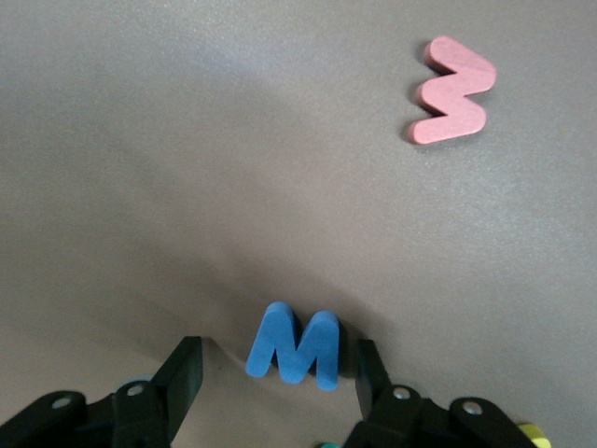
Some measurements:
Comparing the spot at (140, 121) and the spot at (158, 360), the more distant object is the spot at (158, 360).
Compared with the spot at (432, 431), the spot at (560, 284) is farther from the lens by 3.9 cm.
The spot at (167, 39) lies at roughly 12.9 cm from the camera.
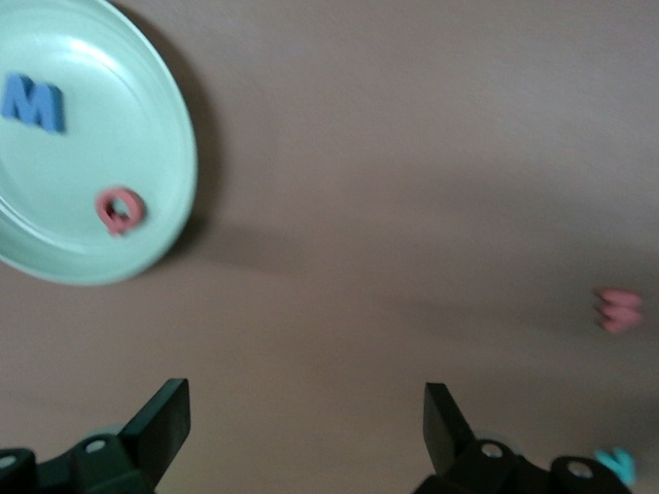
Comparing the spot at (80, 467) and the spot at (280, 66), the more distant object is the spot at (280, 66).
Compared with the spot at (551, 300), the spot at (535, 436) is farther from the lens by 4.9 cm.
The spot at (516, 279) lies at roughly 30.7 cm from the camera.
